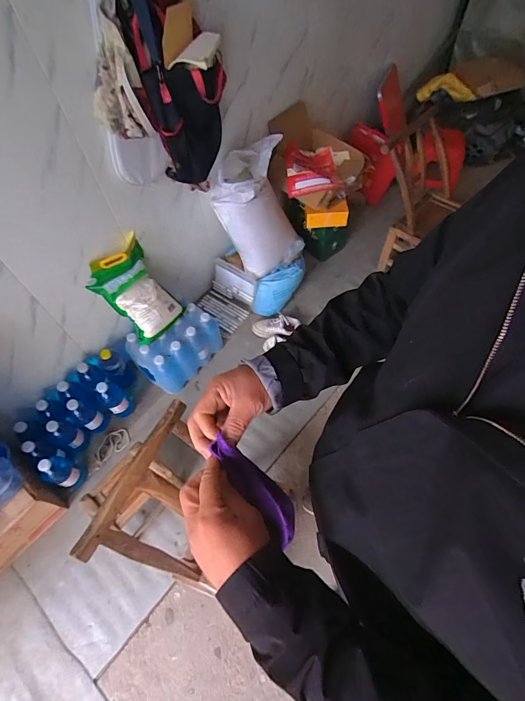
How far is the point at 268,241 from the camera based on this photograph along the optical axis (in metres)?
1.730

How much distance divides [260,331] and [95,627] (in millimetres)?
1348

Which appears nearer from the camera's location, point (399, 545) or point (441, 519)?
point (441, 519)

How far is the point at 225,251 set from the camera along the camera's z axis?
1.870m

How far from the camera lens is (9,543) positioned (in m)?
1.305

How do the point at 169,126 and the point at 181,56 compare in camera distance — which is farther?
the point at 169,126

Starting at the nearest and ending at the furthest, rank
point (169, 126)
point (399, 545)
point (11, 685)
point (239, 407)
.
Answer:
point (399, 545)
point (239, 407)
point (169, 126)
point (11, 685)

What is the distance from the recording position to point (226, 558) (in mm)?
348

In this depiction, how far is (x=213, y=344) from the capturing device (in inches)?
67.80

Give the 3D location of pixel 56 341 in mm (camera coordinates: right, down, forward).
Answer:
(-836, -38, 1460)

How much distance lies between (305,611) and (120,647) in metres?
1.313

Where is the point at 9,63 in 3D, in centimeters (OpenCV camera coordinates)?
(-60.6, -68.9, 86.3)

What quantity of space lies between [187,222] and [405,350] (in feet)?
4.745

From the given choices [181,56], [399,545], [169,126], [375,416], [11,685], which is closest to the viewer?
[399,545]

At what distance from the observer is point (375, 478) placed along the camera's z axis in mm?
318

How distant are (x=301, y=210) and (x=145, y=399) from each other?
1.293 m

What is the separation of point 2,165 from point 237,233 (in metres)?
0.883

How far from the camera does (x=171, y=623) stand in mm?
1272

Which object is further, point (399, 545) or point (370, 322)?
point (370, 322)

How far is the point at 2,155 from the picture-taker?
3.265 ft

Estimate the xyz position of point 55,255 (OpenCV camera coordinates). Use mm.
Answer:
(-719, -331, 1249)

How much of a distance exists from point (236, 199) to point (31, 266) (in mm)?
811

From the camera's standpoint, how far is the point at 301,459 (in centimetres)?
152.0
